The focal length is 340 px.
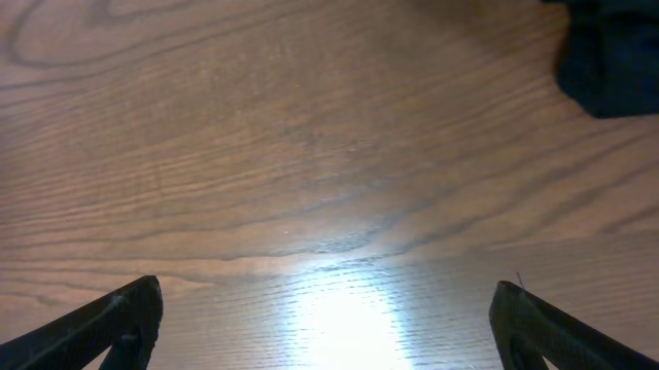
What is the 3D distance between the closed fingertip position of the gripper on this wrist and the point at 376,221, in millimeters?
154

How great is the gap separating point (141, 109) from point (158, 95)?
2.1 cm

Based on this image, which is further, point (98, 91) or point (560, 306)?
point (98, 91)

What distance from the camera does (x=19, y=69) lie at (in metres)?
0.310

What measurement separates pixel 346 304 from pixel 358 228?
0.062 meters

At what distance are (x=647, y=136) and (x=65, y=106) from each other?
0.444 meters

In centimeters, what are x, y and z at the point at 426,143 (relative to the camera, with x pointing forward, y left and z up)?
(22.9, -6.9, 2.8)

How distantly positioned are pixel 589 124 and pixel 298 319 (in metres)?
0.244

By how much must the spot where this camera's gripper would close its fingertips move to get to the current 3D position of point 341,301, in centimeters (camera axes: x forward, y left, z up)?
(16.3, -1.2, -5.7)

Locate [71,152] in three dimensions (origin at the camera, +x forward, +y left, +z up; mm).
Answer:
(307, 237, 29)

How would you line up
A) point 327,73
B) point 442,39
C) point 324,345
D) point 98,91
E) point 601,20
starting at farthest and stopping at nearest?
point 98,91, point 324,345, point 327,73, point 442,39, point 601,20

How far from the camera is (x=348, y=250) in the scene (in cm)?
25.2

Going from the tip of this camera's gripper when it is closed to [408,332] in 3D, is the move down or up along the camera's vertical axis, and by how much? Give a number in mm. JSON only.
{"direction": "down", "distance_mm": 76}

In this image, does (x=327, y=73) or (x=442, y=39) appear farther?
(x=327, y=73)

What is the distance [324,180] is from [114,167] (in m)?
0.194

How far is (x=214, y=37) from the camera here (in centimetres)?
25.8

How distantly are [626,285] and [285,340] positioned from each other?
9.52 inches

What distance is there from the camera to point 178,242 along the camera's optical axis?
0.289 m

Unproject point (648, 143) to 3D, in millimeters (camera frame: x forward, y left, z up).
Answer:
(198, -192, 24)

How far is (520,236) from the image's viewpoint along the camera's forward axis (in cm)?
22.1

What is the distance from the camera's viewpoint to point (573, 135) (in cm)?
20.6

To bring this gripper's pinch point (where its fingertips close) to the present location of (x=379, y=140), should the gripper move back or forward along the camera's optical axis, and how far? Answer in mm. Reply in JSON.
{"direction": "forward", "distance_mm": 142}

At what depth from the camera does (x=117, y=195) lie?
300 mm

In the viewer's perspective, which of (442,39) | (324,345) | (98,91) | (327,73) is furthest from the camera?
(98,91)

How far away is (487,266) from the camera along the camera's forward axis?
229 millimetres

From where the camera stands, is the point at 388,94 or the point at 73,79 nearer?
the point at 388,94

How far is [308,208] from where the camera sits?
256 millimetres
